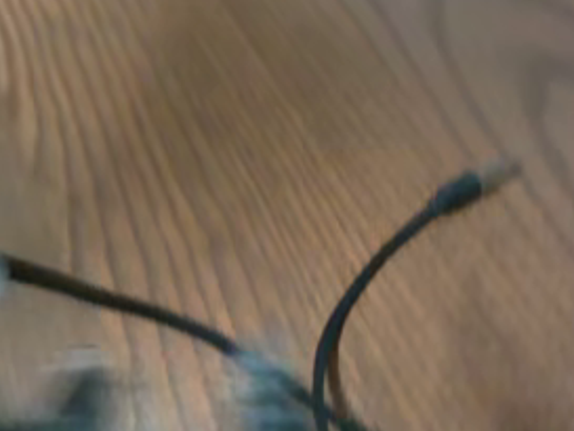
shallower of point 343,381 and point 509,95 = Point 343,381
depth to point 478,402 = 28 cm
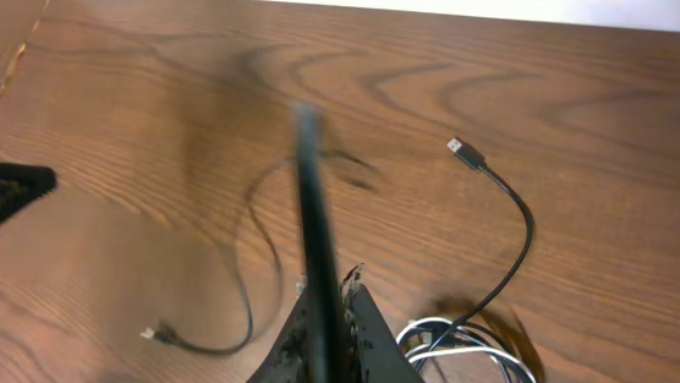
shallower of point 445,206 and point 241,255 = Point 445,206
depth to point 350,313 = 8 cm
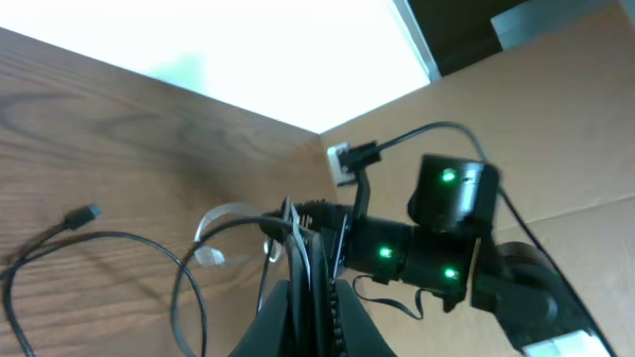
shallower of point 110,39 and point 451,245 = Point 451,245
depth to point 116,65 = 49 cm
